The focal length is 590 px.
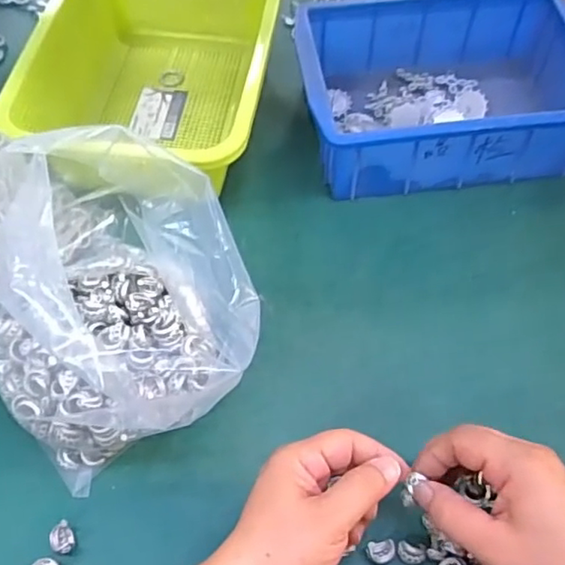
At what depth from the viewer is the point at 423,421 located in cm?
40.4

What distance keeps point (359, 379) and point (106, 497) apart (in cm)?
19.3

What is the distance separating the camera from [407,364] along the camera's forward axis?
0.430 m

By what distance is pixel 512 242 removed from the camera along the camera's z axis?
0.497 m

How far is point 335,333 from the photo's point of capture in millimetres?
448

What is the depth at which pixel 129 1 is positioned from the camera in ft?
2.068

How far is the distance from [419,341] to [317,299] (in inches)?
3.35

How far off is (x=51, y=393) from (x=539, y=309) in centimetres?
35.3

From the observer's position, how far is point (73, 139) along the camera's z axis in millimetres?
313

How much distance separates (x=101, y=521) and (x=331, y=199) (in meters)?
0.316

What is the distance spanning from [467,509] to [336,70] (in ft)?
1.431

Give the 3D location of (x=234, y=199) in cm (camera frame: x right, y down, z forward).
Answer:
(-4.0, -6.6, 52.1)

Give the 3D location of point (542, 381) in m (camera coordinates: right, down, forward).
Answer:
(0.190, 0.075, 0.424)

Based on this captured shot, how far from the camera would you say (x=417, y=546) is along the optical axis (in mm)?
345

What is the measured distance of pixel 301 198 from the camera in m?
0.519

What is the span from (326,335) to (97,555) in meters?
0.221

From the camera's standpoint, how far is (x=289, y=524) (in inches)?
10.94

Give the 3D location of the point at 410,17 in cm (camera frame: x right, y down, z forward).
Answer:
(11.6, -23.1, 57.9)
